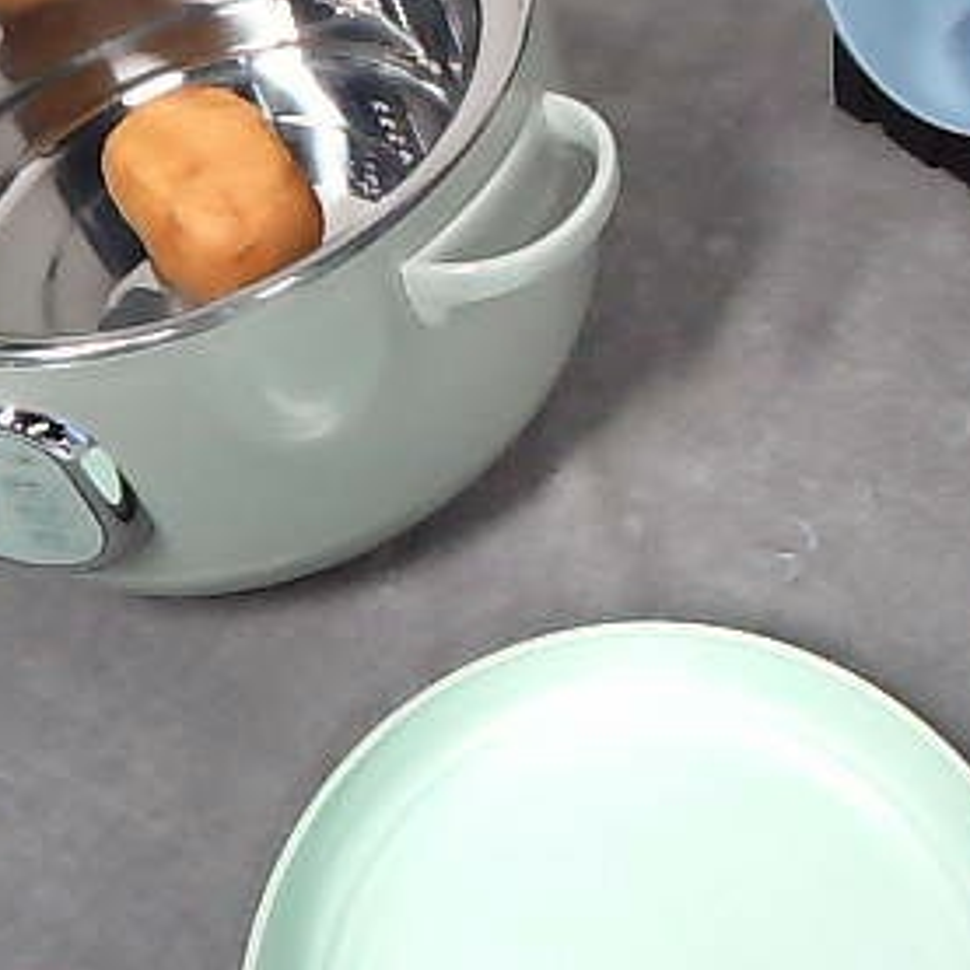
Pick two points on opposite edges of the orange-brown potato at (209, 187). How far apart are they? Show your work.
Real size ≈ 5.3 cm
Endpoints: (137, 230), (281, 145)
Size in pixels = √((281 − 137)² + (230 − 145)²) = 167 px
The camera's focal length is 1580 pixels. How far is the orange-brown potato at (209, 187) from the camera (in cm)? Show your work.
Depth = focal length × real size ÷ size in pixels = 1580 × 5.3 ÷ 167 = 50.1 cm
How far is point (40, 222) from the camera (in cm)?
53.8
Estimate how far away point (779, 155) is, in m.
0.571
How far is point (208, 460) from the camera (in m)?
0.422
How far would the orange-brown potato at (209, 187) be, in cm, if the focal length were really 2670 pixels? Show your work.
Depth = focal length × real size ÷ size in pixels = 2670 × 5.3 ÷ 167 = 84.7 cm
